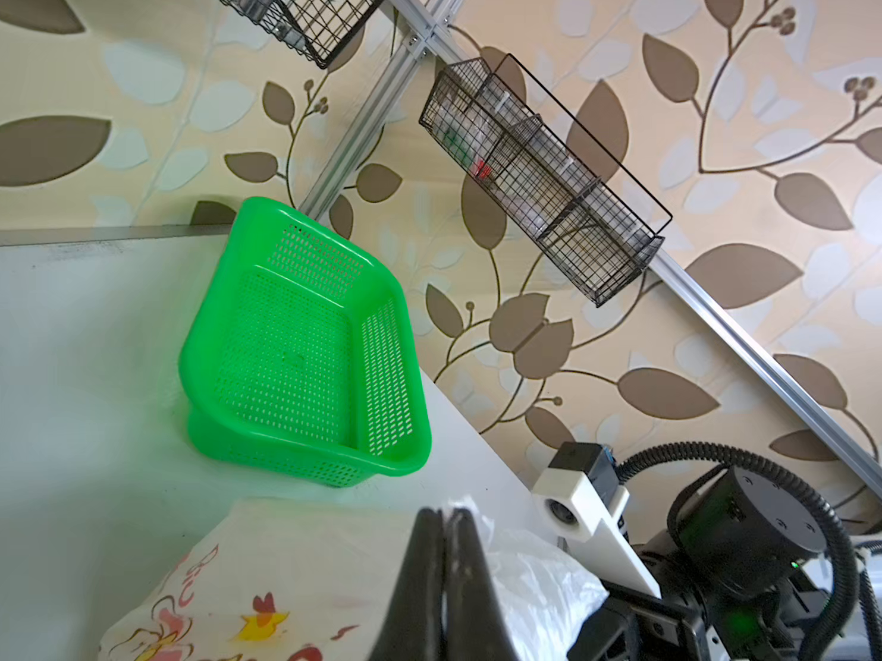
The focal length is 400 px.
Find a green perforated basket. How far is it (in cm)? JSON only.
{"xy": [298, 367], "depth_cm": 52.2}
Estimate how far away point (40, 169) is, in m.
0.390
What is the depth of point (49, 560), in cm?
26.4
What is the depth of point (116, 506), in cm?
30.6
